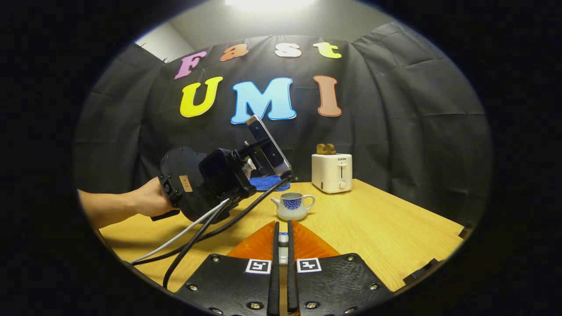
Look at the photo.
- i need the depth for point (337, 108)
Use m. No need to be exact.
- 0.71m
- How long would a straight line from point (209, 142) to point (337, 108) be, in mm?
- 761mm
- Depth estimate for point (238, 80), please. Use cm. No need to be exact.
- 69cm
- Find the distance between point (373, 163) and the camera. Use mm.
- 668mm
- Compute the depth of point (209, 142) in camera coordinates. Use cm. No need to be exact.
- 71cm
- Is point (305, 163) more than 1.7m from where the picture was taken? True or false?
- false
